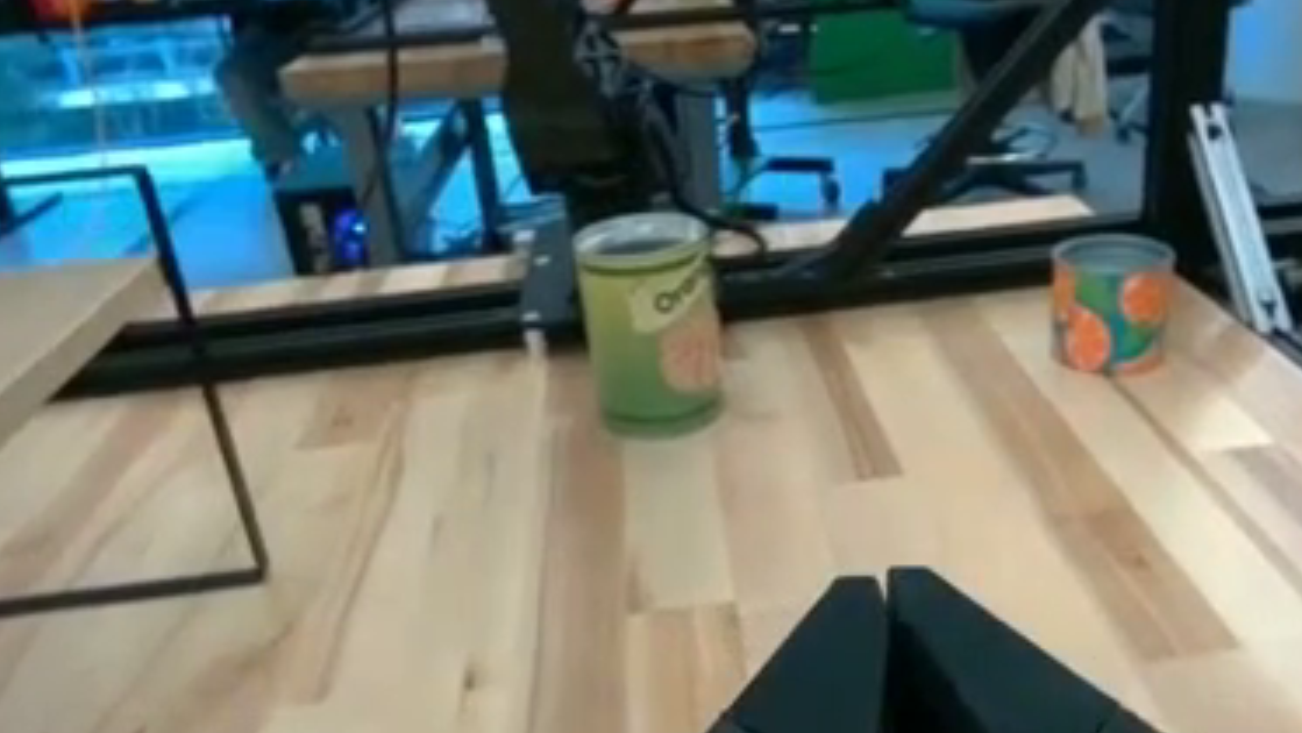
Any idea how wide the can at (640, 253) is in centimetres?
6.5 centimeters

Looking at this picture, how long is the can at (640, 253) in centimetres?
11.5 centimeters

